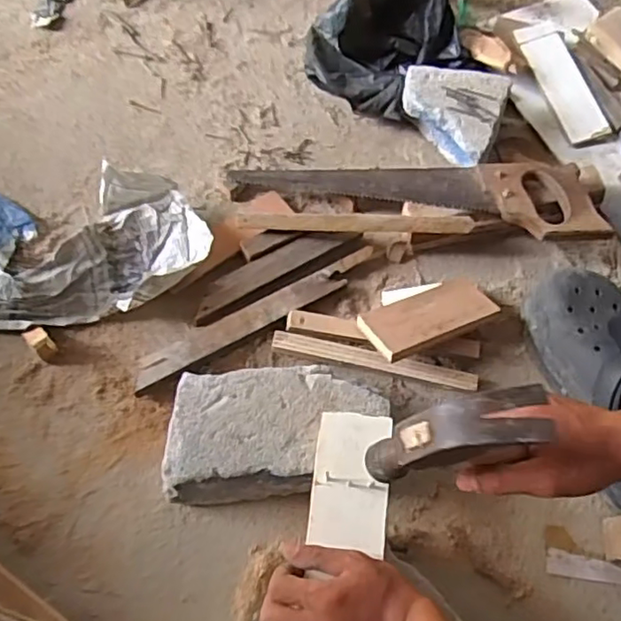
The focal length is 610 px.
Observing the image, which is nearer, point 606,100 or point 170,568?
point 170,568

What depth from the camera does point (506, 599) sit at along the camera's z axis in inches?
22.21

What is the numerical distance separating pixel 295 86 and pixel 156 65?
0.608 feet

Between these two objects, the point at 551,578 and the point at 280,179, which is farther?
the point at 280,179

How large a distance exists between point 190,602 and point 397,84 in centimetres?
63.9

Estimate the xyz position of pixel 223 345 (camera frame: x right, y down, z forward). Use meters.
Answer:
(-0.092, 0.039, 0.649)

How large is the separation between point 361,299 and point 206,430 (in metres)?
0.246

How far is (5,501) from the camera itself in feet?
1.915

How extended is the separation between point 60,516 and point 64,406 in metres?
0.112

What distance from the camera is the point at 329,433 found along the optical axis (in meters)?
0.540

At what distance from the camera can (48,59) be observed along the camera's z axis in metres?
0.837

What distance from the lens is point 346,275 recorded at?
716 mm

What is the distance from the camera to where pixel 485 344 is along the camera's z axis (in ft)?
2.259

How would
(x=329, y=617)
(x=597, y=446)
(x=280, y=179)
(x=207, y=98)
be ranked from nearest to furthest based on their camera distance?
(x=597, y=446)
(x=329, y=617)
(x=280, y=179)
(x=207, y=98)

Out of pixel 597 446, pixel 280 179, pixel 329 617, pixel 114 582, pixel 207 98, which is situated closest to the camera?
pixel 597 446

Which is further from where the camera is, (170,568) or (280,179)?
(280,179)

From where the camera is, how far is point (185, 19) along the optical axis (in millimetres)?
889

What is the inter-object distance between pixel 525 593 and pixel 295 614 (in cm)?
25.2

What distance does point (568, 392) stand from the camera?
2.083 feet

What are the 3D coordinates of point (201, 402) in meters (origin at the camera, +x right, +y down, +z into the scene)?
(-0.102, 0.088, 0.568)

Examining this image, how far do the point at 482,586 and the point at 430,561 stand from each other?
0.054m

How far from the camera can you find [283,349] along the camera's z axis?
0.662 metres

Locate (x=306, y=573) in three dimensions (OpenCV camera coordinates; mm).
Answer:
(-3, 213, 477)
